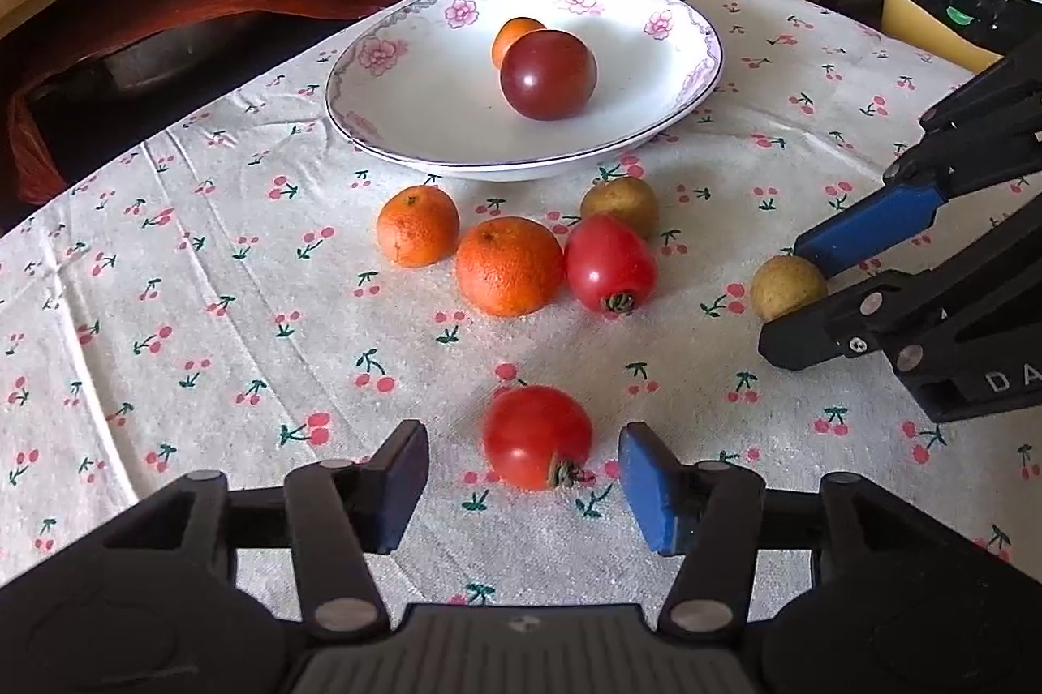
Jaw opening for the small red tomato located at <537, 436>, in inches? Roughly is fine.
Around 1 in, I'd say.

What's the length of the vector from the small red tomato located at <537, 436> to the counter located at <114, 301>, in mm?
Somewhere around 198 mm.

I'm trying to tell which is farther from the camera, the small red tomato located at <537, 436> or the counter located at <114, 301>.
The counter is more distant.

